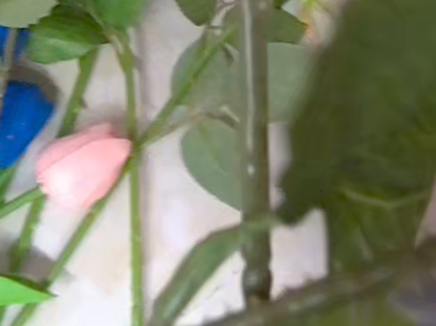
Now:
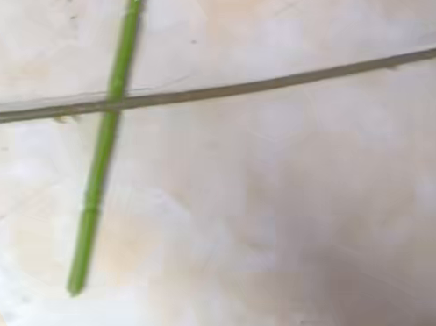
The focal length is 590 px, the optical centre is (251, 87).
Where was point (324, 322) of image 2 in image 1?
out of view
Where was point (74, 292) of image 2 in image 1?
out of view
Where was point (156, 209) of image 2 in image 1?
out of view
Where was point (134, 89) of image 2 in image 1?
out of view
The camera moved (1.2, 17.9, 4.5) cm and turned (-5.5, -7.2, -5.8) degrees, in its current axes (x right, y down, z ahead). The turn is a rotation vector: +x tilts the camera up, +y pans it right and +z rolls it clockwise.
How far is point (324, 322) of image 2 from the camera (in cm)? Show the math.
Same point in image 1: out of view, so can't triangulate
Depth: about 24.3 cm
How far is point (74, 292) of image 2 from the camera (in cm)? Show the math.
Same point in image 1: out of view, so can't triangulate
Depth: about 22.4 cm
